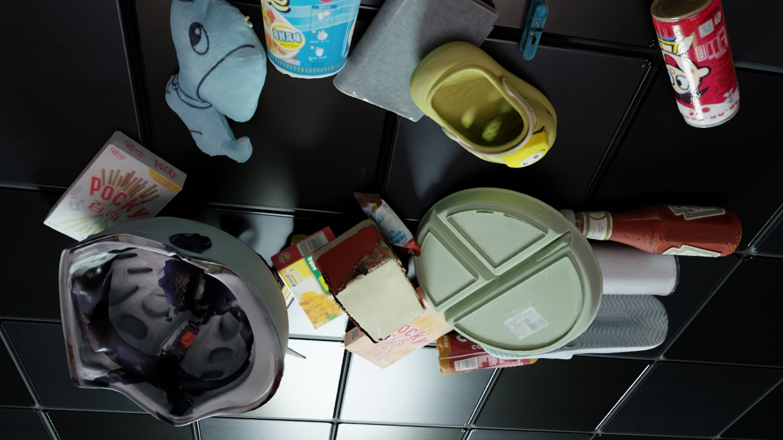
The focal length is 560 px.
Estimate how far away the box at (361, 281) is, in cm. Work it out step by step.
Opposite edges: (339, 236), (399, 329)
Real span ≈ 13.1 cm
Span in pixels = √((399 - 339)² + (329 - 236)²) = 111 px
Distance from the camera = focal length · real span / span in pixels = 560 · 13.1 / 111 = 66.1 cm
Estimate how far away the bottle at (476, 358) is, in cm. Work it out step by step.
Opposite edges: (440, 369), (536, 358)
Real span ≈ 14.2 cm
Span in pixels = √((536 - 440)² + (369 - 358)²) = 97 px
Distance from the camera = focal length · real span / span in pixels = 560 · 14.2 / 97 = 82.0 cm
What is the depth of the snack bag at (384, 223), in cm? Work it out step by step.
Opposite edges: (363, 192), (415, 255)
Real span ≈ 9.6 cm
Span in pixels = √((415 - 363)² + (255 - 192)²) = 82 px
Distance from the camera = focal length · real span / span in pixels = 560 · 9.6 / 82 = 65.6 cm
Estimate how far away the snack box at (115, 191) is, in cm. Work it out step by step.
Opposite edges: (150, 151), (76, 240)
Real span ≈ 13.0 cm
Span in pixels = √((150 - 76)² + (240 - 151)²) = 116 px
Distance from the camera = focal length · real span / span in pixels = 560 · 13.0 / 116 = 62.8 cm
